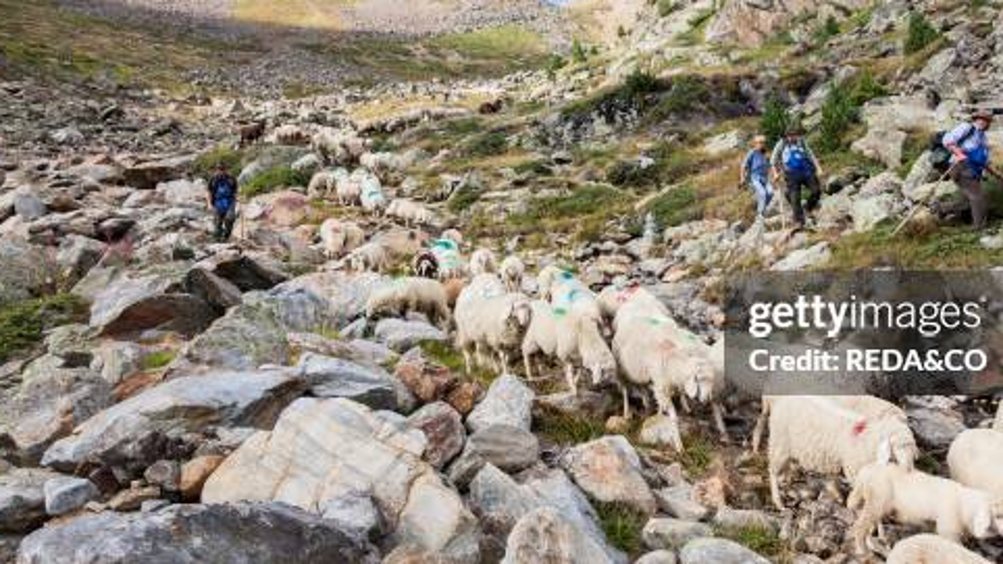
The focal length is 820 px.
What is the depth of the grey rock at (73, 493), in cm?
546.1
